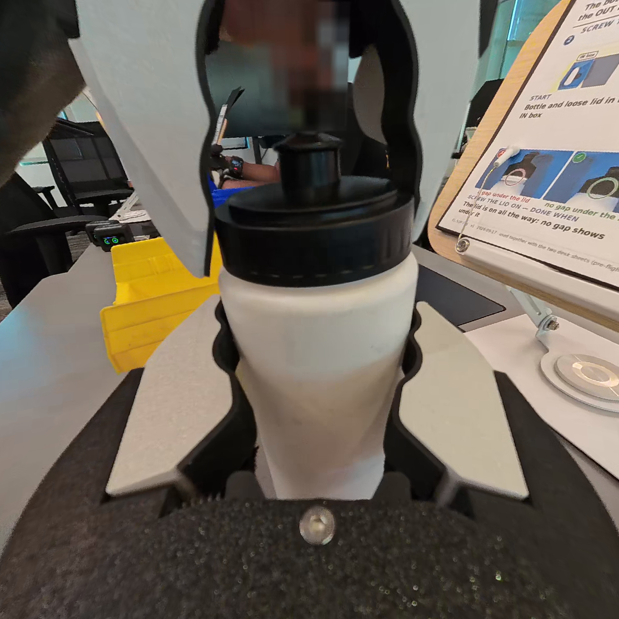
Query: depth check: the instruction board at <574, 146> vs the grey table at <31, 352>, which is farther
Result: The grey table.
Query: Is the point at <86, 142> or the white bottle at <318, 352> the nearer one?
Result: The white bottle at <318, 352>.
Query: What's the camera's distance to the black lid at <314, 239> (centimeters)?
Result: 7.4 cm.
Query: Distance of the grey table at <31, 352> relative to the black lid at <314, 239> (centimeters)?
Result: 49.0 cm.
